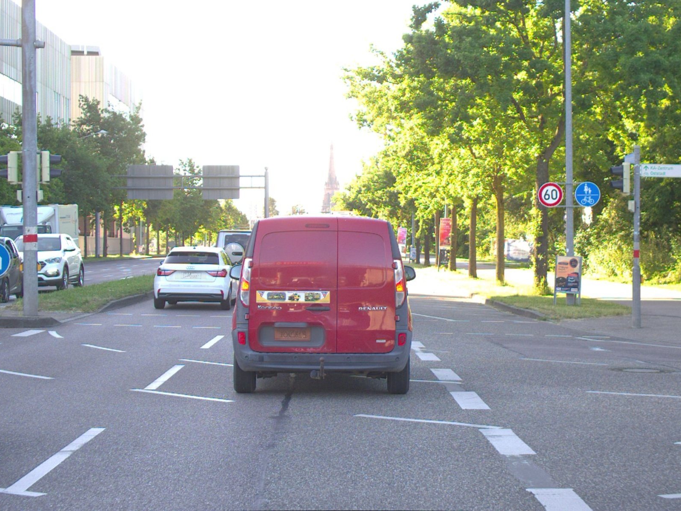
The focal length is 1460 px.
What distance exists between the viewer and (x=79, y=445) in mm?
10552

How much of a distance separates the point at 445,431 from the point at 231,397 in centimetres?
308

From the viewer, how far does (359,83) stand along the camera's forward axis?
160 feet

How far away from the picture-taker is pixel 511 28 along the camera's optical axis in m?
39.9

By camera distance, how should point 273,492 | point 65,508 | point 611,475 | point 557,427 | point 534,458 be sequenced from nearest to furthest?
point 65,508 < point 273,492 < point 611,475 < point 534,458 < point 557,427

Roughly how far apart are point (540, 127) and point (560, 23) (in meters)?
3.25

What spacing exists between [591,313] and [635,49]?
31.4 feet

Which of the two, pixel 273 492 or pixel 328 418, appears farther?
pixel 328 418

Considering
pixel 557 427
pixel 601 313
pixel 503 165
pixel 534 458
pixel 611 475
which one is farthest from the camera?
pixel 503 165

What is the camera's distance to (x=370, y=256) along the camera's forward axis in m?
13.5

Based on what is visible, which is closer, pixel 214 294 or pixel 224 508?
pixel 224 508

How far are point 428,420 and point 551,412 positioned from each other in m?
1.40

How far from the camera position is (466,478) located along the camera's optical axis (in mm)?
9236

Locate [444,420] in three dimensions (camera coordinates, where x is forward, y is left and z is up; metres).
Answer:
(12.20, -0.87, -1.37)

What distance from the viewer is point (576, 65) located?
136 feet

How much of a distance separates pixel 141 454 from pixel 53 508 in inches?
79.7

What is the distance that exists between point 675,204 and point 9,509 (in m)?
50.9

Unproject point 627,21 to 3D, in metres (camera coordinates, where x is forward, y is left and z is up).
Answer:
(37.30, -7.33, 5.95)

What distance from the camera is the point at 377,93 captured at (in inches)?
2296

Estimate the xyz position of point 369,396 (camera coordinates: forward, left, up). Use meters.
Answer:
(14.29, -0.28, -1.37)

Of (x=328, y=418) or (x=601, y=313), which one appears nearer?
(x=328, y=418)

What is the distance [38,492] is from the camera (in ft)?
28.1

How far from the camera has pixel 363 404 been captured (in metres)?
13.6
